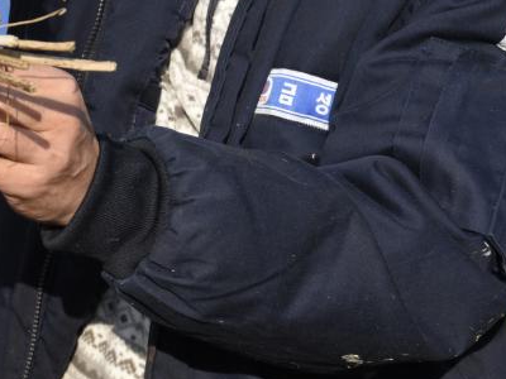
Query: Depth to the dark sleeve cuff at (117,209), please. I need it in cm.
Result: 171 cm
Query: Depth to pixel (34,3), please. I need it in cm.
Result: 207 cm
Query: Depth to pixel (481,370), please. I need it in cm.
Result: 187 cm
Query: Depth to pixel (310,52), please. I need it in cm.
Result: 184 cm
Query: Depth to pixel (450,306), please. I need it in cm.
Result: 174 cm
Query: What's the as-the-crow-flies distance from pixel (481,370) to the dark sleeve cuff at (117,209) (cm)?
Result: 43 cm
